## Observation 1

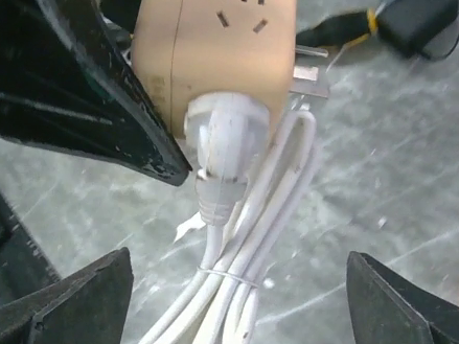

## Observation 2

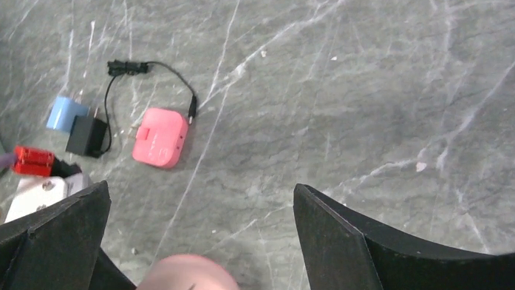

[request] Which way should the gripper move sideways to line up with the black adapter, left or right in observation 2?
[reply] left
